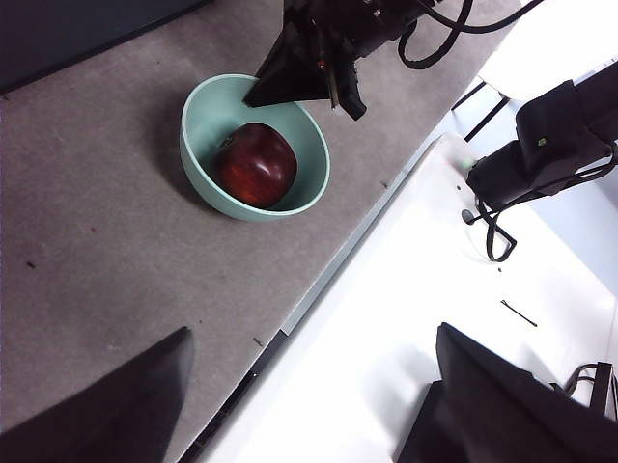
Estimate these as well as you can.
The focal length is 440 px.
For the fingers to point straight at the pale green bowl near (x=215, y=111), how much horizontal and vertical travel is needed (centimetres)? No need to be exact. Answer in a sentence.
The gripper is lined up with the pale green bowl near (x=215, y=111) once it moves 8 cm to the left and 4 cm up.

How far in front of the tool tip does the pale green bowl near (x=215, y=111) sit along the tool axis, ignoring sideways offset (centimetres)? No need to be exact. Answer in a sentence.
The fingertips would come level with the pale green bowl near (x=215, y=111) after a forward move of 26 cm.

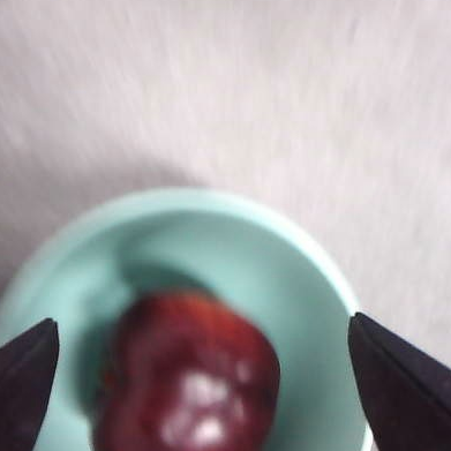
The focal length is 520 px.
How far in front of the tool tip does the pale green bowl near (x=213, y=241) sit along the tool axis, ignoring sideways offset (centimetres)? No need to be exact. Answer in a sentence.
The fingertips would come level with the pale green bowl near (x=213, y=241) after a forward move of 7 cm.

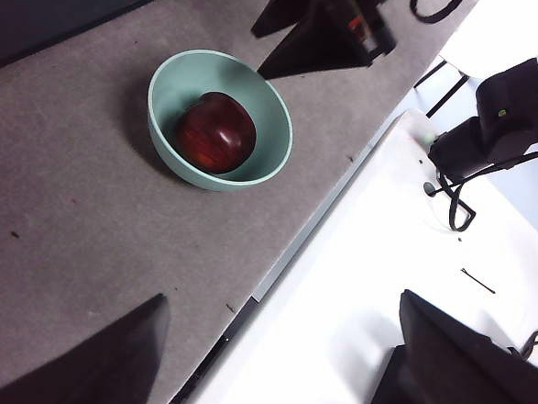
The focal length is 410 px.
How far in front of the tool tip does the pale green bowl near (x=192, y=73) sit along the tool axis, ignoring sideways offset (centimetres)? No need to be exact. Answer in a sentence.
The fingertips would come level with the pale green bowl near (x=192, y=73) after a forward move of 26 cm.

